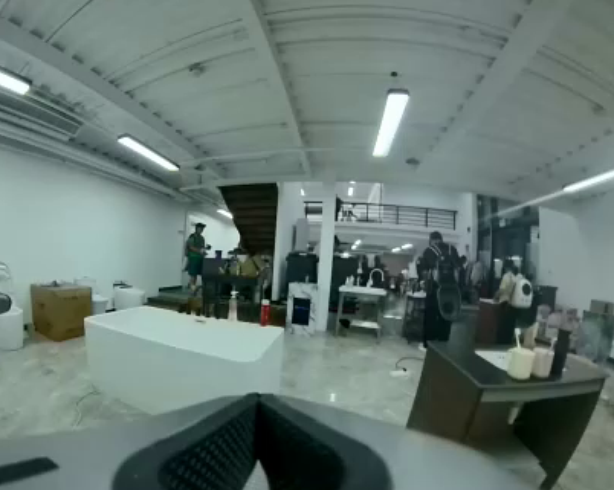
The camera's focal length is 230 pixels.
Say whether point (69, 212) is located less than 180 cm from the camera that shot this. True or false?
False.
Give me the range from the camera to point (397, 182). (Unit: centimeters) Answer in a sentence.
From the lens, point (397, 182) is about 403.3 cm away.
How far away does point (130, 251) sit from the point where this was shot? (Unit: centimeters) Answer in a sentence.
The depth of point (130, 251) is 360.1 cm.
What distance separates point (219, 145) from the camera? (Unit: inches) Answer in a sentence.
From the viewpoint of this photo, point (219, 145) is 130.2 in away.
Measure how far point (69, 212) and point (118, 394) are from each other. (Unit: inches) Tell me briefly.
Straight-line distance, point (69, 212) to point (118, 394): 121.2 in.
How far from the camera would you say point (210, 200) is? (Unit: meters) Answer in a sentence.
The camera is separated from point (210, 200) by 5.001 m.
